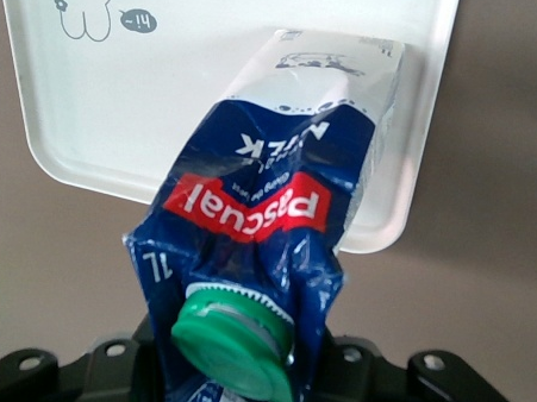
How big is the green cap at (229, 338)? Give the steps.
Real span ≈ 2.9 cm
Opposite edges: (180, 314), (284, 365)
Span in pixels = √((284 − 180)² + (365 − 314)²) = 116 px
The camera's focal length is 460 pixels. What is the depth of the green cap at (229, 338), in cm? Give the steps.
Depth = focal length × real span / span in pixels = 460 × 2.9 / 116 = 11.5 cm
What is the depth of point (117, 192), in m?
0.38
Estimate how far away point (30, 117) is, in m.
0.38
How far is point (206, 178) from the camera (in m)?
0.14
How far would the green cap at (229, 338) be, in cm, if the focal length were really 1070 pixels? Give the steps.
Depth = focal length × real span / span in pixels = 1070 × 2.9 / 116 = 26.8 cm
